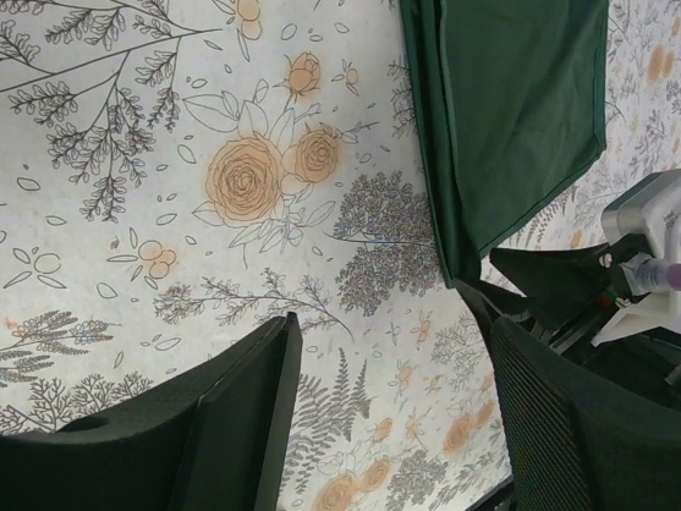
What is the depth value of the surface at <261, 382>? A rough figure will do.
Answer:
11 cm.
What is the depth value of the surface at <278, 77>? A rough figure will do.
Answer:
24 cm.
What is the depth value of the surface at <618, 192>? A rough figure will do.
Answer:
55 cm.
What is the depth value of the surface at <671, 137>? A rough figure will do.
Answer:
62 cm.
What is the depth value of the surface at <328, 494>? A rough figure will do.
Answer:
36 cm.
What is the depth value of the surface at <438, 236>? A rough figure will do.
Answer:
34 cm.
